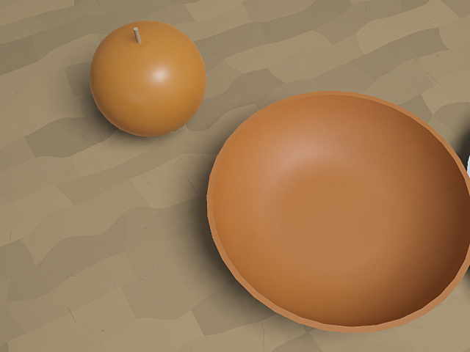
Input: Is the surface at (183, 42) in excess of 0.7 m from the lens?
Output: No.
Input: The surface at (366, 293) is how far from the surface at (438, 269), in metres?
Output: They're about 0.039 m apart.
Input: What distance is the surface at (280, 191) from the camera at, in metres?
Output: 0.318 m or so.
Input: what is distance of the bowl at pixel (341, 211) to the camera
(in metres)
Output: About 0.311 m.
Input: What distance is the surface at (366, 293) from the camera at, in metres?
Output: Roughly 0.282 m.
Input: If you stretched a string from the bowl at pixel (341, 211) straight to the surface at (183, 42), how long would it be, in metres?
Output: 0.135 m
Input: Distance from camera to the surface at (319, 177): does it exceed 0.71 m?
Output: No.
Input: What distance separates the surface at (92, 337) from the camera, in metres?
Output: It's roughly 0.283 m from the lens.
